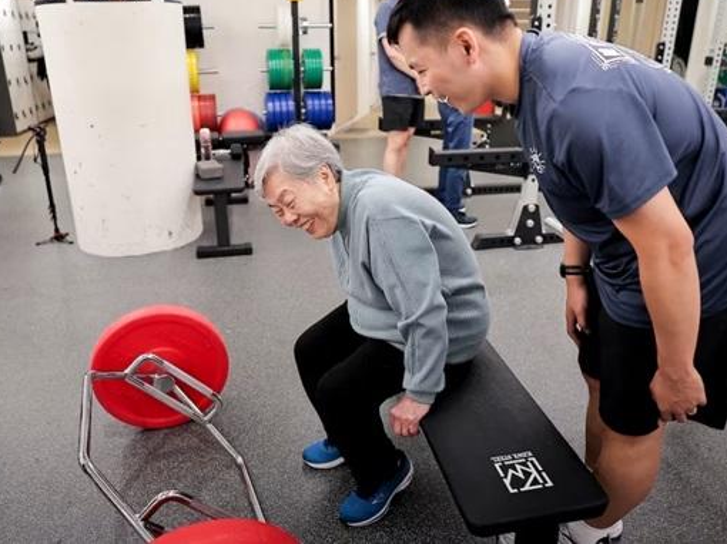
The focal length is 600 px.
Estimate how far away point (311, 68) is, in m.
5.605
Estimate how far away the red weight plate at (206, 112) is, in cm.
535.2
